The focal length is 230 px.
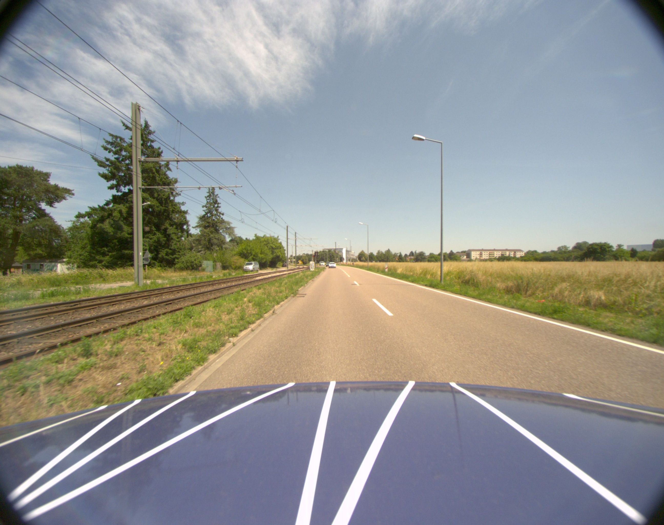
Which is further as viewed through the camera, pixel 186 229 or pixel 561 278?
pixel 186 229

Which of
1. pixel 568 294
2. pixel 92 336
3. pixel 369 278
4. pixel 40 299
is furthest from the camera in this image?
pixel 369 278

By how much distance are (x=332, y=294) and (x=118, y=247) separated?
34305mm

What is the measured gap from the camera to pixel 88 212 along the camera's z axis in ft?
90.3

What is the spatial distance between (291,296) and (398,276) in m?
13.3

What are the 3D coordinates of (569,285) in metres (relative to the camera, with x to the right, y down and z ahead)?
(8.48, 0.75, 8.38)

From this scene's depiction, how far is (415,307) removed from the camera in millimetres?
8335

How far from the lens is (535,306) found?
7.49 meters

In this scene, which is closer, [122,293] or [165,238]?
[122,293]

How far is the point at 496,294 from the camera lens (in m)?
9.39

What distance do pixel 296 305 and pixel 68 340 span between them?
6028 mm

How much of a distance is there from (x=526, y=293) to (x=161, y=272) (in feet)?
116

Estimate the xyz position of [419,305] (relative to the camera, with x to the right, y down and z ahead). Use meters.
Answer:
(3.23, 1.51, 8.72)

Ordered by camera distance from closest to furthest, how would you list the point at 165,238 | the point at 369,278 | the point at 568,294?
the point at 568,294 < the point at 369,278 < the point at 165,238

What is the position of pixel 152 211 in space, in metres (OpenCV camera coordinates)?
(-28.65, -8.53, 36.89)

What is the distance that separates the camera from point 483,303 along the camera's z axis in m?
8.74

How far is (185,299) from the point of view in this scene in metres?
10.1

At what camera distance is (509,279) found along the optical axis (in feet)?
36.2

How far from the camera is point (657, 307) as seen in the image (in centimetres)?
567

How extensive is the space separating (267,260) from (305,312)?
5337 centimetres

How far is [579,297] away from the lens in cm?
702

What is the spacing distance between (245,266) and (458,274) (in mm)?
38173

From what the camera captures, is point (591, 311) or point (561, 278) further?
point (561, 278)
